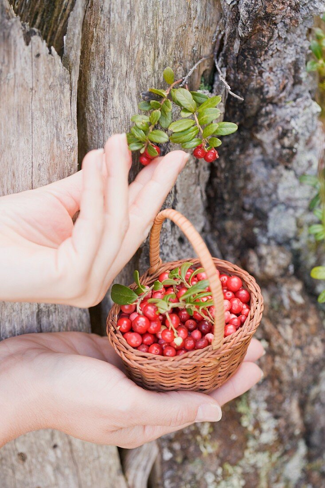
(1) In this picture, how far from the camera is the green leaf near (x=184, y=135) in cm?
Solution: 33.2 centimetres
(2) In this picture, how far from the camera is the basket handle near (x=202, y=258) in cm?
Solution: 28.4 centimetres
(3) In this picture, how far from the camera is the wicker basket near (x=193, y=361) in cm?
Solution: 29.8 centimetres
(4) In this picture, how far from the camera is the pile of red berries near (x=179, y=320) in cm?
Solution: 34.1 centimetres
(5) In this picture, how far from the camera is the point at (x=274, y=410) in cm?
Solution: 46.7 centimetres
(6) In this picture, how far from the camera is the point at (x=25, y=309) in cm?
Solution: 37.5 centimetres
